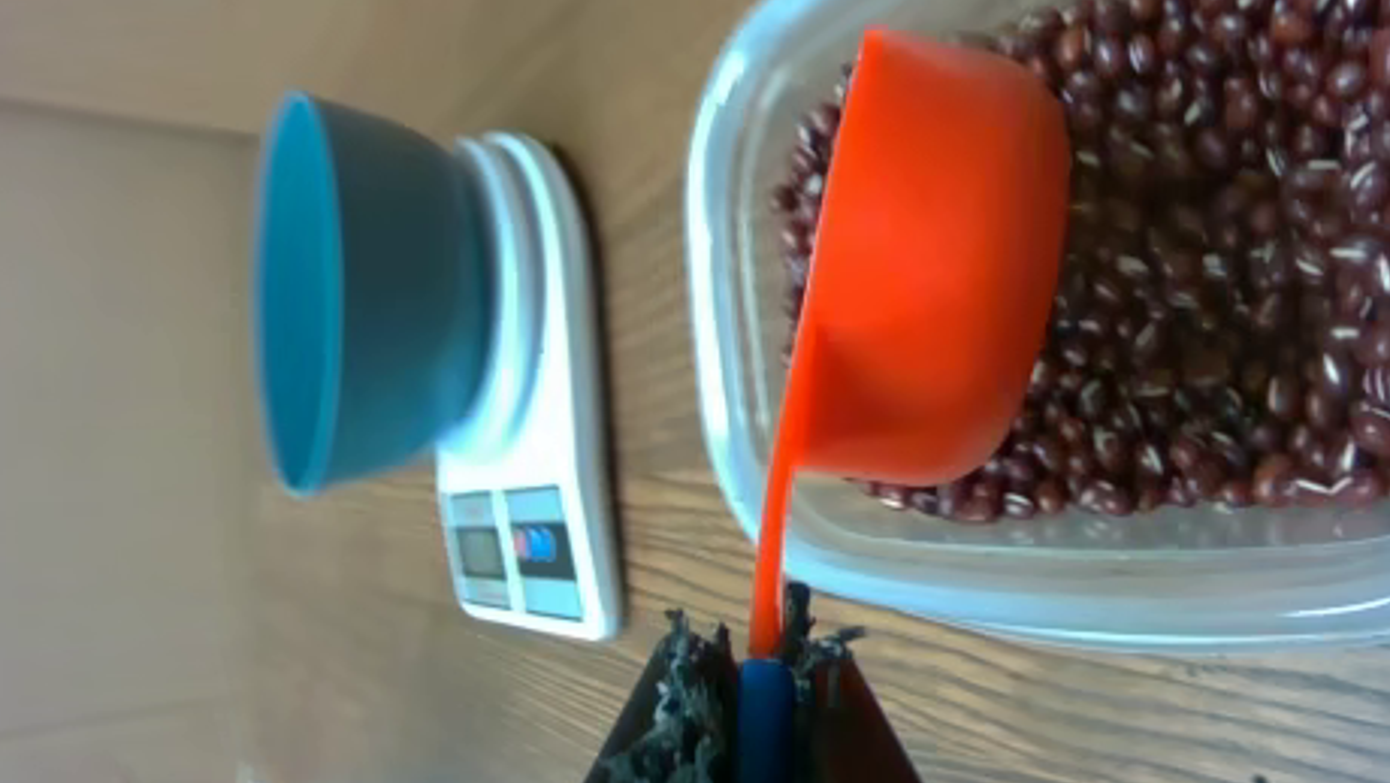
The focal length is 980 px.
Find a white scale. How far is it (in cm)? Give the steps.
Position in the image: (521, 458)
Edges: (497, 133), (536, 631)
Apparent span = sqrt((536 - 497)^2 + (631 - 133)^2) = 500 px
Physical span ≈ 21.3 cm
Depth = focal length * physical span / apparent span = 980 * 21.3 / 500 = 41.7 cm
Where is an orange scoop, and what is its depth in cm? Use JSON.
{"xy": [944, 216], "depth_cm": 12.0}
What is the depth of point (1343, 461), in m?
0.139
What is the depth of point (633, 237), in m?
0.385
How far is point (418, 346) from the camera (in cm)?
36.6
